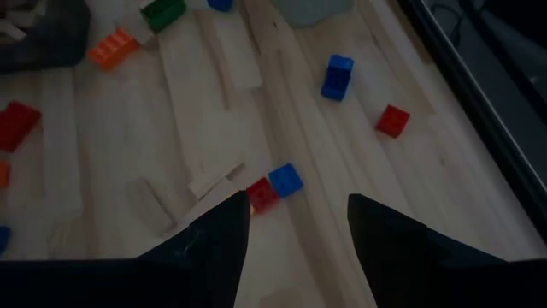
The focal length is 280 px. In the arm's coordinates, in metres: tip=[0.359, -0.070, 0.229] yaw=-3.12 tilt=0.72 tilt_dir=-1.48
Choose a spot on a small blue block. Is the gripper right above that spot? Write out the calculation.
Small blue block: at (284, 176)
Spot straight below the gripper: (297, 240)
Gap right in the image: about -0.013 m
Gap up in the image: about 0.074 m
Image right, in the arm's axes = (cos(yaw), sin(yaw)) = (cos(-3.12), sin(-3.12)) = (-1.000, -0.022)
Image up, in the arm's axes = (-sin(yaw), cos(yaw)) = (0.022, -1.000)
Move = gap right * image right + gap up * image up = -0.013 * (-1.000, -0.022) + 0.074 * (0.022, -1.000) = (0.015, -0.074) m
Target = tip + move = (0.359, -0.070) + (0.015, -0.074) = (0.374, -0.144) m
Distance to move = sqrt(0.015^2 + (-0.074)^2) = 0.076 m
Lined up (within 0.02 m)? 0.076 >= 0.02, so no
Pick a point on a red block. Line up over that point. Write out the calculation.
Red block: at (394, 119)
Spot straight below the gripper: (297, 240)
Gap right in the image: about 0.131 m
Gap up in the image: about 0.150 m
Image right, in the arm's axes = (cos(yaw), sin(yaw)) = (cos(-3.12), sin(-3.12)) = (-1.000, -0.022)
Image up, in the arm's axes = (-sin(yaw), cos(yaw)) = (0.022, -1.000)
Move = gap right * image right + gap up * image up = 0.131 * (-1.000, -0.022) + 0.150 * (0.022, -1.000) = (-0.128, -0.153) m
Target = tip + move = (0.359, -0.070) + (-0.128, -0.153) = (0.231, -0.223) m
Distance to move = sqrt((-0.128)^2 + (-0.153)^2) = 0.199 m
Lined up already (within 0.02 m)? 0.199 >= 0.02, so no
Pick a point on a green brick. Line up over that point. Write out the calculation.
Green brick: at (162, 12)
Spot straight below the gripper: (297, 240)
Gap right in the image: about -0.199 m
Gap up in the image: about 0.338 m
Image right, in the arm's axes = (cos(yaw), sin(yaw)) = (cos(-3.12), sin(-3.12)) = (-1.000, -0.022)
Image up, in the arm's axes = (-sin(yaw), cos(yaw)) = (0.022, -1.000)
Move = gap right * image right + gap up * image up = -0.199 * (-1.000, -0.022) + 0.338 * (0.022, -1.000) = (0.206, -0.334) m
Target = tip + move = (0.359, -0.070) + (0.206, -0.334) = (0.565, -0.404) m
Distance to move = sqrt(0.206^2 + (-0.334)^2) = 0.392 m
Lined up already (within 0.02 m)? 0.392 >= 0.02, so no
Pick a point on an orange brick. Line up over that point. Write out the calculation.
Orange brick: at (4, 165)
Spot straight below the gripper: (297, 240)
Gap right in the image: about -0.382 m
Gap up in the image: about 0.095 m
Image right, in the arm's axes = (cos(yaw), sin(yaw)) = (cos(-3.12), sin(-3.12)) = (-1.000, -0.022)
Image up, in the arm's axes = (-sin(yaw), cos(yaw)) = (0.022, -1.000)
Move = gap right * image right + gap up * image up = -0.382 * (-1.000, -0.022) + 0.095 * (0.022, -1.000) = (0.384, -0.087) m
Target = tip + move = (0.359, -0.070) + (0.384, -0.087) = (0.743, -0.157) m
Distance to move = sqrt(0.384^2 + (-0.087)^2) = 0.394 m
Lined up already (within 0.02 m)? 0.394 >= 0.02, so no
